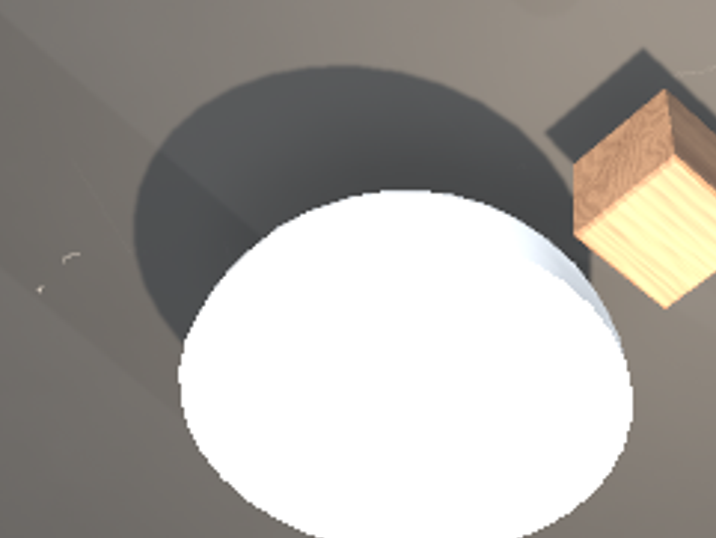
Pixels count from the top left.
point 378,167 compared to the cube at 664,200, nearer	the cube at 664,200
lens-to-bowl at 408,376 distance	55 centimetres
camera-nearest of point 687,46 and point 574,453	point 687,46
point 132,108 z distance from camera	49 centimetres
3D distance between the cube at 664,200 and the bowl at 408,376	17 centimetres
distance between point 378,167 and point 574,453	15 centimetres
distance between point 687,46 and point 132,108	22 centimetres
